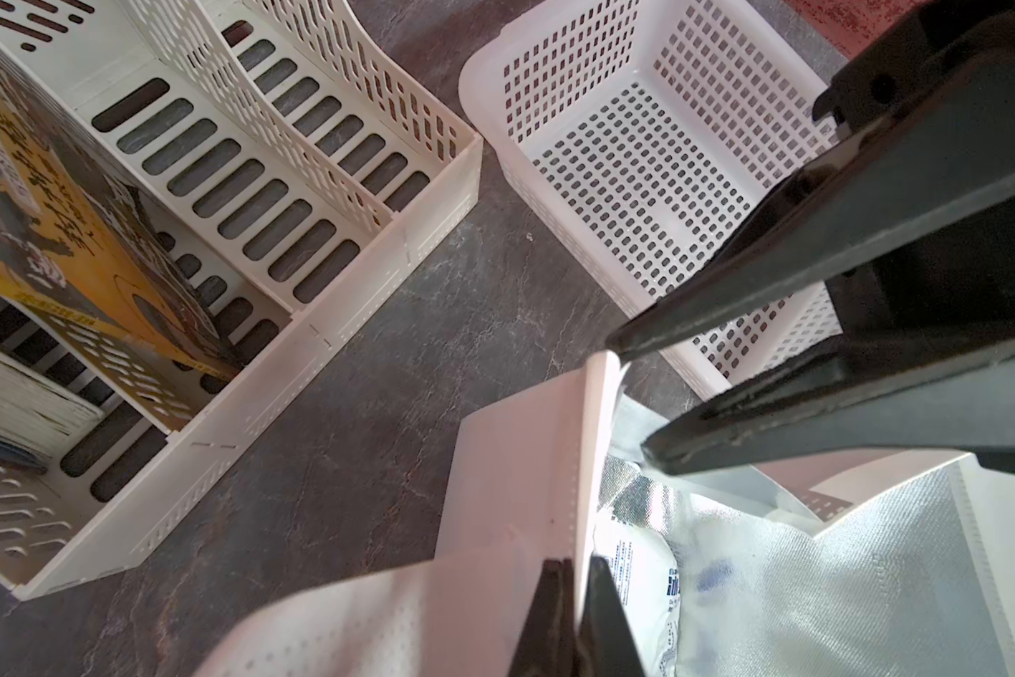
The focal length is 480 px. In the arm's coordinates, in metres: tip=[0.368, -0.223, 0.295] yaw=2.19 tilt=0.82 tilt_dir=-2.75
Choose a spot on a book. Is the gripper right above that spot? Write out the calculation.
Book: at (15, 211)
Where the gripper would land: (487, 506)
Gap right in the image ≈ -0.186 m
Gap up in the image ≈ 0.106 m
Image right, in the arm's axes = (cos(yaw), sin(yaw)) = (cos(2.19), sin(2.19)) = (-0.580, 0.814)
Image up, in the arm's axes = (-sin(yaw), cos(yaw)) = (-0.814, -0.580)
Move = gap right × image right + gap up × image up = -0.186 × (-0.580, 0.814) + 0.106 × (-0.814, -0.580) = (0.022, -0.213) m
Target = tip + move = (0.368, -0.223) + (0.022, -0.213) = (0.390, -0.436) m
Length of the move = √(0.022² + (-0.213)²) = 0.214 m
Lined up (within 0.02 m)? 0.214 ≥ 0.02, so no
